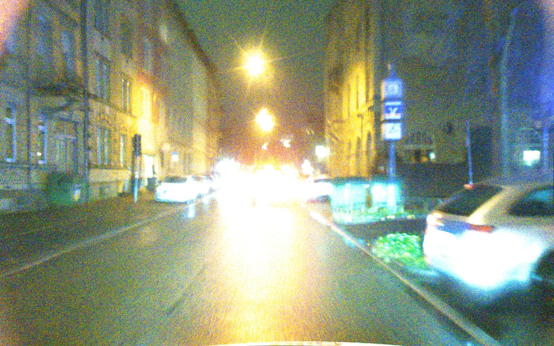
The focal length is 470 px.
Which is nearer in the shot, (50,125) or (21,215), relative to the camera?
(21,215)

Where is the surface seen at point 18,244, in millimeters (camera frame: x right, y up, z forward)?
(-5922, -1591, 10491)

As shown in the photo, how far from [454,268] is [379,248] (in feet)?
11.1

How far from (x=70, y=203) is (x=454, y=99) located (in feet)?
66.1

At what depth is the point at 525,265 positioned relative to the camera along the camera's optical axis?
511 centimetres

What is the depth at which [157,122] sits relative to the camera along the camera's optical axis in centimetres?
3718

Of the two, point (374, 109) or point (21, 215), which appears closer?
point (21, 215)

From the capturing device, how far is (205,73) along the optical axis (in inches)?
2611

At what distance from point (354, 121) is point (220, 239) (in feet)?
72.4

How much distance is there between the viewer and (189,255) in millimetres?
8766

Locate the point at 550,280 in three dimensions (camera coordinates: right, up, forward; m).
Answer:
(2.94, -1.15, 5.09)

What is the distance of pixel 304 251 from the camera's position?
369 inches

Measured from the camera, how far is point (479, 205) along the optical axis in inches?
226

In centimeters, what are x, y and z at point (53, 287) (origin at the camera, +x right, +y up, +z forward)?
(-322, -157, 658)

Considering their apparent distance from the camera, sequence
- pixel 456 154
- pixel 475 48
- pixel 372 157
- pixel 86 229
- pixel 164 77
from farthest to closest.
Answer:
pixel 164 77
pixel 372 157
pixel 456 154
pixel 86 229
pixel 475 48

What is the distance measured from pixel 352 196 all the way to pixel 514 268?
42.1 ft

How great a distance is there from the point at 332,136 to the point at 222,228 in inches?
1041

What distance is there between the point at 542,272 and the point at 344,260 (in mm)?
3853

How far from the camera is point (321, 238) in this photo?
11.7 m

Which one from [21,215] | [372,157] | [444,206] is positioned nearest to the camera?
[444,206]

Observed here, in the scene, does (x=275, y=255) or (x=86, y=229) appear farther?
(x=86, y=229)

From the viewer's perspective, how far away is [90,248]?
9.97m

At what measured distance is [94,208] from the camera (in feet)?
63.2
